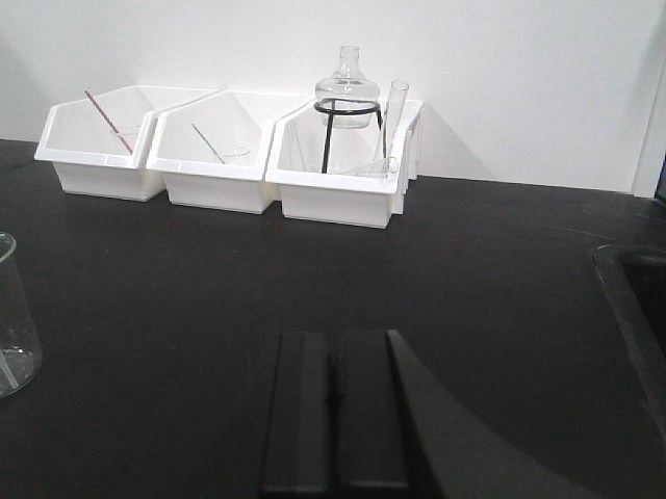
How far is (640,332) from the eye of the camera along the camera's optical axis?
408 mm

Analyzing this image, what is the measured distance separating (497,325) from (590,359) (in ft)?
0.229

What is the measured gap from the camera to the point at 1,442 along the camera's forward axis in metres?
0.313

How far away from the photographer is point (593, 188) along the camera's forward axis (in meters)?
0.705

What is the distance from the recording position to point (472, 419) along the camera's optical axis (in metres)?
0.083

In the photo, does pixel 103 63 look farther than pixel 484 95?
Yes

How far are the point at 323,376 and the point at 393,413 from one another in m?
0.015

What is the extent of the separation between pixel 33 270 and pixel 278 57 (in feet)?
1.436

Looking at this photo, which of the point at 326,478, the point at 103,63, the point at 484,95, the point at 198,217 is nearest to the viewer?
the point at 326,478

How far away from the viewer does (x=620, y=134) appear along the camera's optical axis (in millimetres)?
670

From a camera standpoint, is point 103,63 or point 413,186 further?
point 103,63

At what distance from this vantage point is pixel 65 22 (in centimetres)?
81.6

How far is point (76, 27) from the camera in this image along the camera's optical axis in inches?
32.10

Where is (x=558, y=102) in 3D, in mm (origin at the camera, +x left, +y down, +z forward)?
(-295, -171, 674)

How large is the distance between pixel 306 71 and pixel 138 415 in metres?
0.552

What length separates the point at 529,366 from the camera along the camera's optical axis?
37.6 cm

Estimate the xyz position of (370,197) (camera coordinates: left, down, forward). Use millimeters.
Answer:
(-43, -40, 568)

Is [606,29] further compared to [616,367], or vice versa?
[606,29]

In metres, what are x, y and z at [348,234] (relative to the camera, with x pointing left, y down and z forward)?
(-0.018, 0.002, 0.577)

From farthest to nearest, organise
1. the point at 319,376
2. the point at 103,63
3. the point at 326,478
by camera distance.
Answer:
the point at 103,63, the point at 319,376, the point at 326,478

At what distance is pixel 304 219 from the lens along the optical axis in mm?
615

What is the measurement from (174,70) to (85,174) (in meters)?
0.235

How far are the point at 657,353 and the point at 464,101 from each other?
42.5 centimetres
